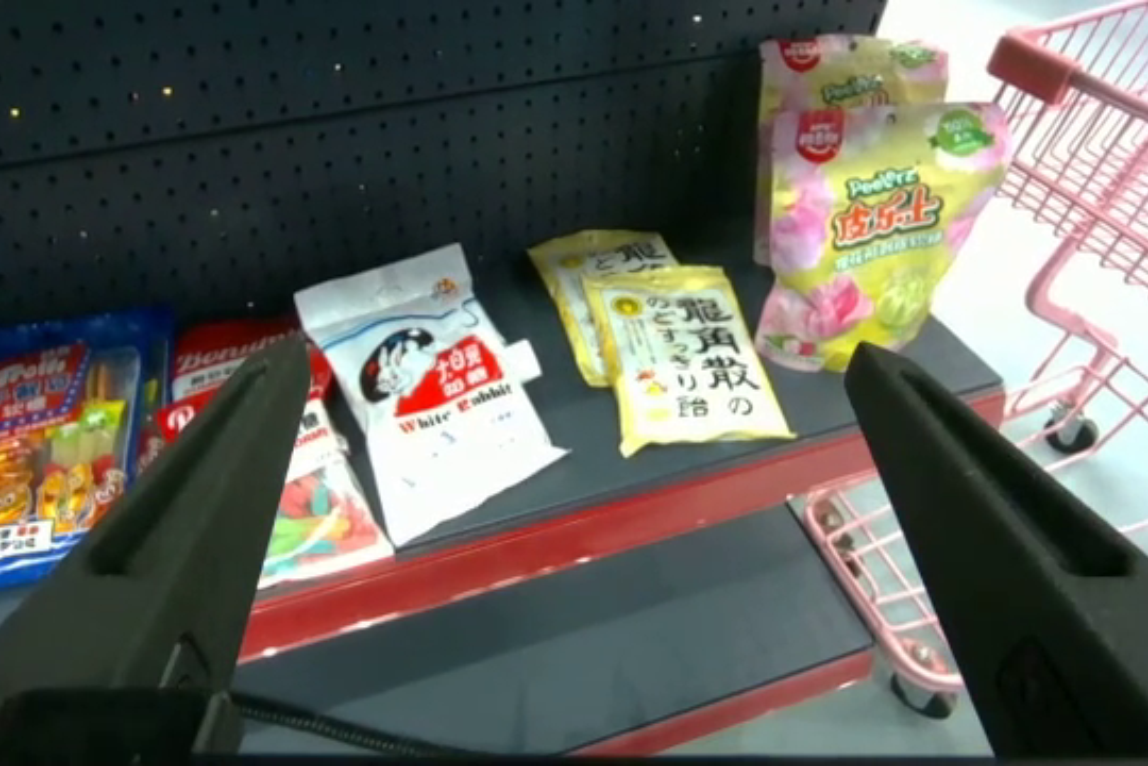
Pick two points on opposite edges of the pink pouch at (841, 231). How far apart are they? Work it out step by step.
Actual size ≈ 15.8 cm
Edge pixels: (765, 228), (966, 238)
Size in the image = √((966 − 765)² + (238 − 228)²) = 201 px
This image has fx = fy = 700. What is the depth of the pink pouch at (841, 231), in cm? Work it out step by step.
Distance from the camera = focal length × actual size / size in the image = 700 × 15.8 / 201 = 55.0 cm
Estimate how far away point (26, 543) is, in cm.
43.5
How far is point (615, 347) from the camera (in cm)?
55.9
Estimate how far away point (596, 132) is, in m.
0.62
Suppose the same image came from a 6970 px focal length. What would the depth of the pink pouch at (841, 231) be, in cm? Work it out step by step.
Distance from the camera = focal length × actual size / size in the image = 6970 × 15.8 / 201 = 547.9 cm
